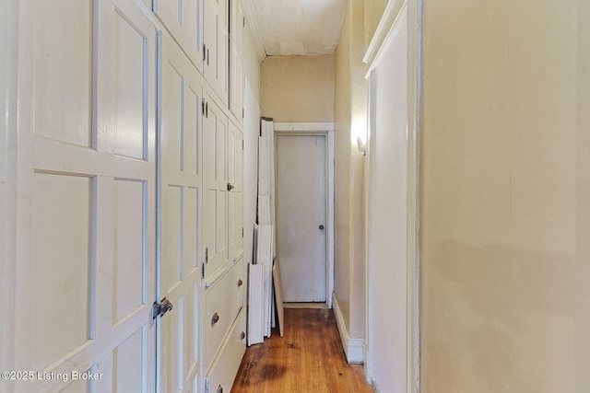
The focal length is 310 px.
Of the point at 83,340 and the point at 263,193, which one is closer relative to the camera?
the point at 83,340

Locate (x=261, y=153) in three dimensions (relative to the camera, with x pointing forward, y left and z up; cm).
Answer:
(337, 37, 47)

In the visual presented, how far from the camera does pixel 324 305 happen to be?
373cm

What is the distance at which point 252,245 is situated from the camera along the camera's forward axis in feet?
9.83

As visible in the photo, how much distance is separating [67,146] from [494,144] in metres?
0.92

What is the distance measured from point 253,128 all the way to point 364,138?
1205 mm

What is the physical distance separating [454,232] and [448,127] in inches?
12.4

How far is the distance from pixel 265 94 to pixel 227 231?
2093mm

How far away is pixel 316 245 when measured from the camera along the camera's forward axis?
3.82 meters

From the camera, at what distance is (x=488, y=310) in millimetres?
723

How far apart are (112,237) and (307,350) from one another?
230 centimetres

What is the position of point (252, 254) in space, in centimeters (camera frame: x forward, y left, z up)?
(299, 42, -56)

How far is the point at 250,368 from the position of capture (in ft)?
7.73

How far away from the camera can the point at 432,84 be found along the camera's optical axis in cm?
104

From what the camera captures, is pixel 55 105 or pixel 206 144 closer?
pixel 55 105

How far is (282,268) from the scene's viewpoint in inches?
150

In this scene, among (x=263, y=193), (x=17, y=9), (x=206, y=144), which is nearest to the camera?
(x=17, y=9)

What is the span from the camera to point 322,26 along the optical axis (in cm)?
297

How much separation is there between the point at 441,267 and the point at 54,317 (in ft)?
3.26

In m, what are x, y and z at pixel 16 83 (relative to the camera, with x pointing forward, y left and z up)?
(0.49, 0.45, 0.18)

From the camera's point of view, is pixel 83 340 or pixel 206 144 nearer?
pixel 83 340

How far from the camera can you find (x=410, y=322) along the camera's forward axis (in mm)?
1184

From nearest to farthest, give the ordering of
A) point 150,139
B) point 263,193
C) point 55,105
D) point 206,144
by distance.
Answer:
1. point 55,105
2. point 150,139
3. point 206,144
4. point 263,193
